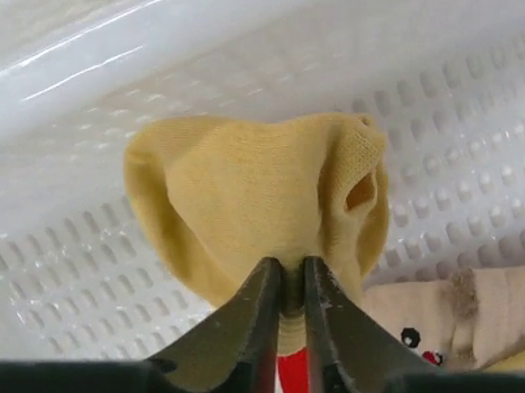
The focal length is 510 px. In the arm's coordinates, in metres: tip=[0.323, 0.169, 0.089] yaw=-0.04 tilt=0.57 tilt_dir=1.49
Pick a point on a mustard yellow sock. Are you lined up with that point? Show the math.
Mustard yellow sock: at (227, 195)
Where the gripper would land: (291, 269)
Error right in the picture ~ -0.017 m
Error up in the picture ~ 0.023 m
Picture right, in the arm's axes = (cos(yaw), sin(yaw)) = (cos(-0.04), sin(-0.04)) = (0.999, -0.040)
Picture up, in the arm's axes = (-sin(yaw), cos(yaw)) = (0.040, 0.999)
Move = error right * picture right + error up * picture up = -0.017 * (0.999, -0.040) + 0.023 * (0.040, 0.999) = (-0.016, 0.024) m
Goal = tip + move = (0.323, 0.169) + (-0.016, 0.024) = (0.307, 0.193) m
Length of the move = sqrt((-0.016)**2 + 0.024**2) = 0.029 m
Lined up (within 0.02 m)? 0.029 >= 0.02, so no
